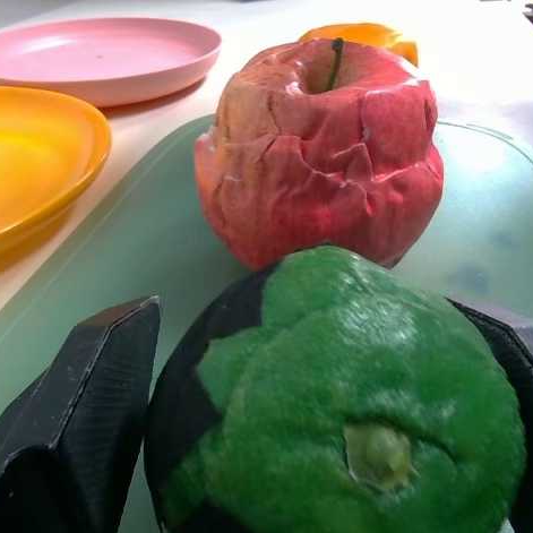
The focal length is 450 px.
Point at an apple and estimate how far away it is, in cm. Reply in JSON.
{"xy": [317, 153], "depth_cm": 11.0}
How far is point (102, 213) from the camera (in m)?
0.198
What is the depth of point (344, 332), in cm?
6.2
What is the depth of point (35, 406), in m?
0.060
